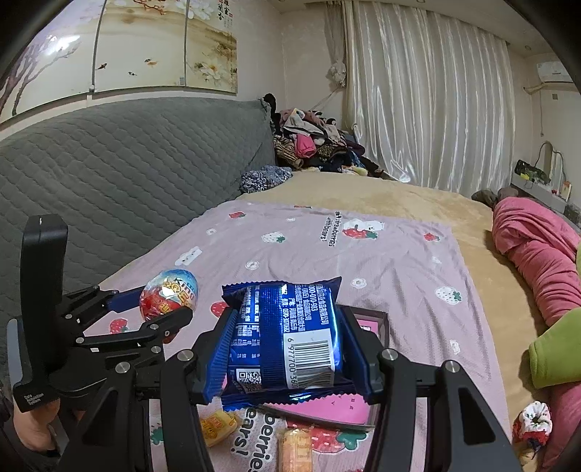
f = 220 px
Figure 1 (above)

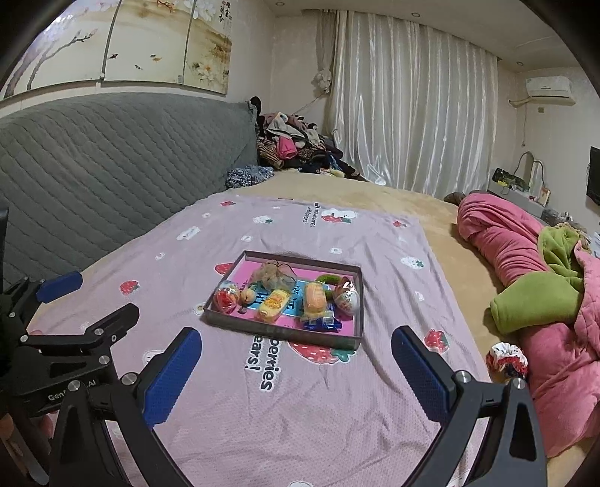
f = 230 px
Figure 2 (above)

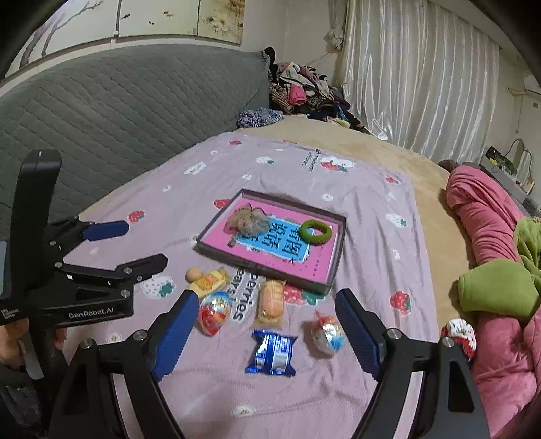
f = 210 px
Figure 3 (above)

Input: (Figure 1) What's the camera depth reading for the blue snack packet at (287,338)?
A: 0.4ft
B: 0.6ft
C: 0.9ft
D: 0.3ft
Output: D
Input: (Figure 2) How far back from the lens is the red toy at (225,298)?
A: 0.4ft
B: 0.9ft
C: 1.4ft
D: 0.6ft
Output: C
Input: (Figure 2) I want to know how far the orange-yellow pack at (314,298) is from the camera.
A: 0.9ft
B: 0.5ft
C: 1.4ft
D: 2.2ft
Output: C
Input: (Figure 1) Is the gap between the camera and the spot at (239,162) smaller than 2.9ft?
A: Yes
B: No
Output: B
